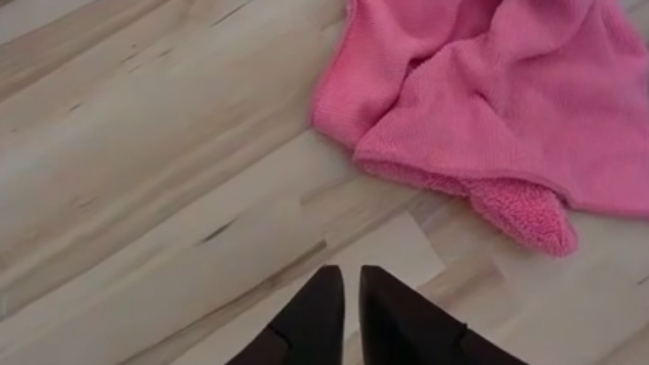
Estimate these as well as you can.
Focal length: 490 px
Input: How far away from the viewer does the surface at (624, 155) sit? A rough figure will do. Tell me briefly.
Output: I'd estimate 30 cm.
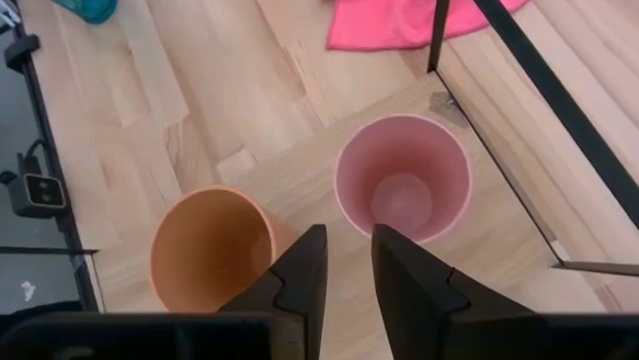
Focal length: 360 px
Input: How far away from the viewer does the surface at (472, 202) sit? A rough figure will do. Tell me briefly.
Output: I'd estimate 30 cm.
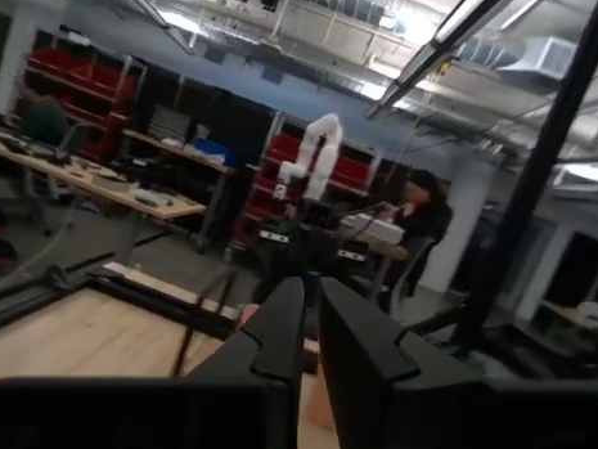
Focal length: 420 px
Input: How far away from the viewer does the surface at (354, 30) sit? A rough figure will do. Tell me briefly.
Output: I'd estimate 401 cm.
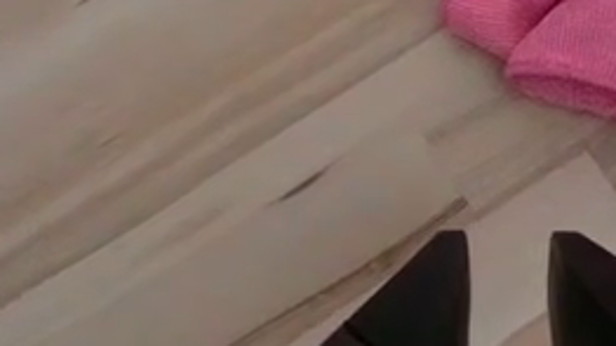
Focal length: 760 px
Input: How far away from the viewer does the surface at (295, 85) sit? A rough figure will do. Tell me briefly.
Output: I'd estimate 30 cm.
